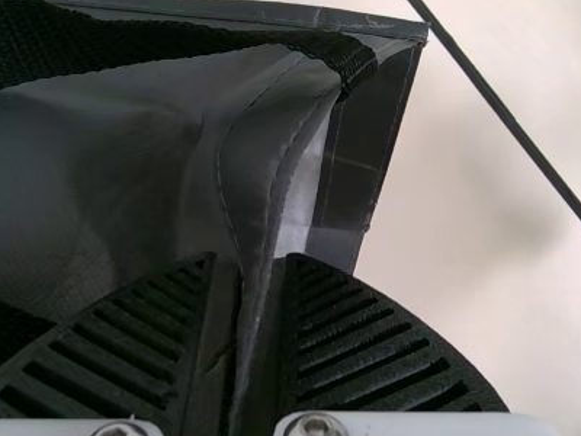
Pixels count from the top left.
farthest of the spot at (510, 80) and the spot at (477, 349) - the spot at (510, 80)
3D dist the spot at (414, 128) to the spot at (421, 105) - 3.1 centimetres
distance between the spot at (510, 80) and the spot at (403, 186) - 20.8 centimetres
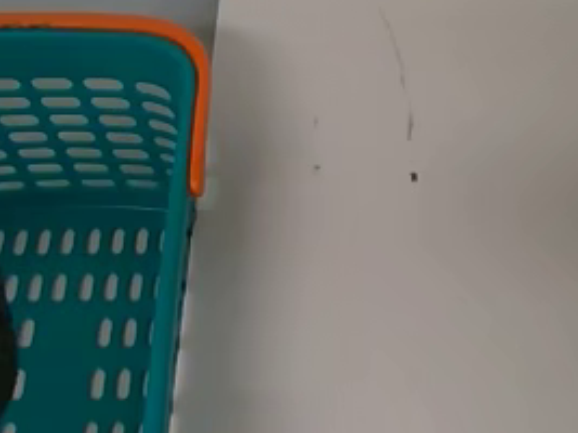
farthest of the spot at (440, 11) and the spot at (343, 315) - the spot at (440, 11)
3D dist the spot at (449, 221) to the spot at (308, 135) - 10.1 centimetres
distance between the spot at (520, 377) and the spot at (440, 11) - 24.8 centimetres
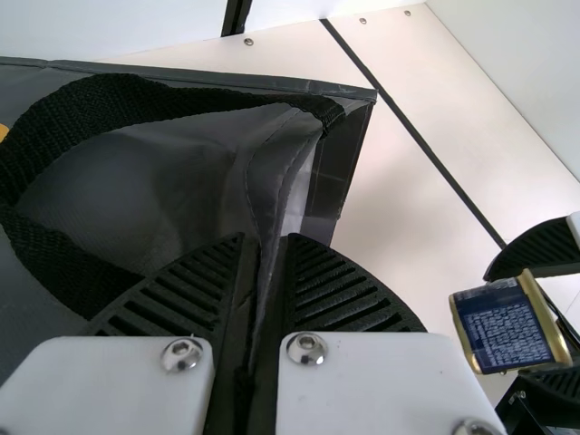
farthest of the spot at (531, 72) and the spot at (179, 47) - the spot at (531, 72)
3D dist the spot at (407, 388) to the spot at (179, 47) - 50.7 centimetres
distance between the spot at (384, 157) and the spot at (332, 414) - 48.6 centimetres
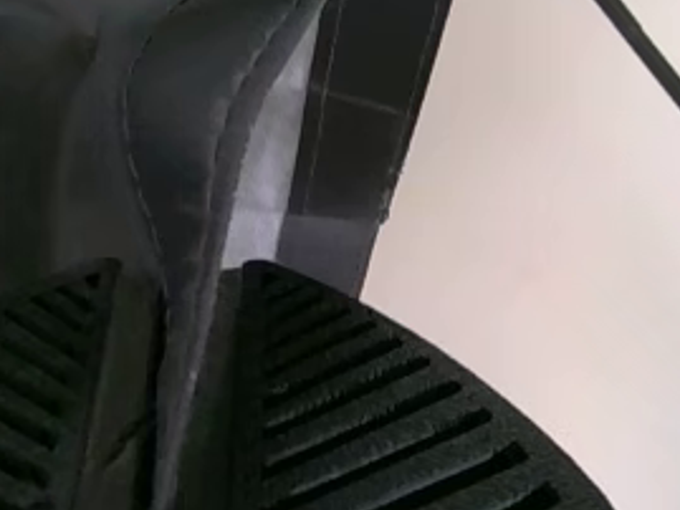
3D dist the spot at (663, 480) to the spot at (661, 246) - 11.9 centimetres
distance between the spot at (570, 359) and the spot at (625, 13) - 22.3 centimetres
